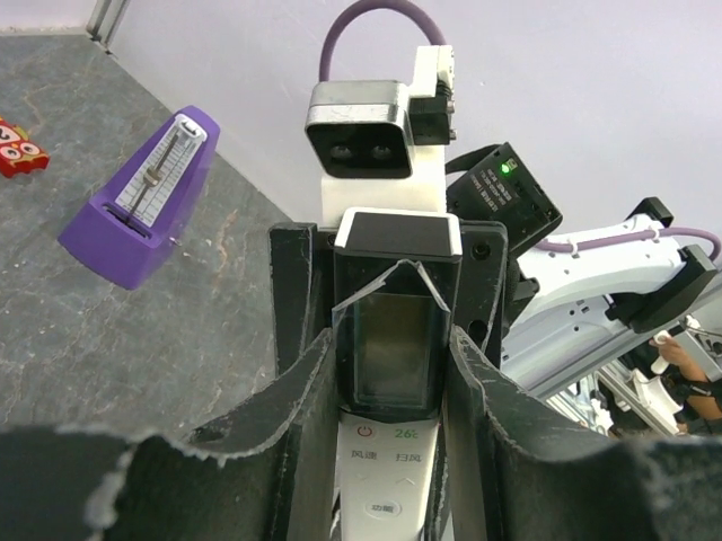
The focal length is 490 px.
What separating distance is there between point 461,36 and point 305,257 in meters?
0.628

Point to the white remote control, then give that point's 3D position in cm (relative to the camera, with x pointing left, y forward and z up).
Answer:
(392, 457), at (-1.0, 14.6, -5.6)

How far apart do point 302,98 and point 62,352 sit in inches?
21.10

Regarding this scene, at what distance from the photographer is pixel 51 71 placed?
27.76 inches

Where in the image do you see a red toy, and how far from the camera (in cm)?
(6, 144), 55.6 cm

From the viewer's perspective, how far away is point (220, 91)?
2.817 feet

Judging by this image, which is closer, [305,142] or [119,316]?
[119,316]

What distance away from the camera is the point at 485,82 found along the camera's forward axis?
73.0 cm

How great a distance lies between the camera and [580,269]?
1.308 ft

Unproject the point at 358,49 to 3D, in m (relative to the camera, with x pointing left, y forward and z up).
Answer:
(0.003, 0.762, 0.348)

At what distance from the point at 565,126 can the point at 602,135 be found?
5.8 cm

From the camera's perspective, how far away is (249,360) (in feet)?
1.985

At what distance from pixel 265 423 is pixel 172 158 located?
18.67 inches

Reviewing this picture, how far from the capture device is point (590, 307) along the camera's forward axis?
0.505 meters

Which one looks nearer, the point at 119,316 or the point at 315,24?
the point at 119,316

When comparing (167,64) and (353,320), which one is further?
(167,64)

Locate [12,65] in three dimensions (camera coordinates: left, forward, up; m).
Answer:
(0.450, 0.663, 0.267)

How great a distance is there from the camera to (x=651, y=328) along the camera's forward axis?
0.491 meters

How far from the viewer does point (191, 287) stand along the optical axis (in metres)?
0.619
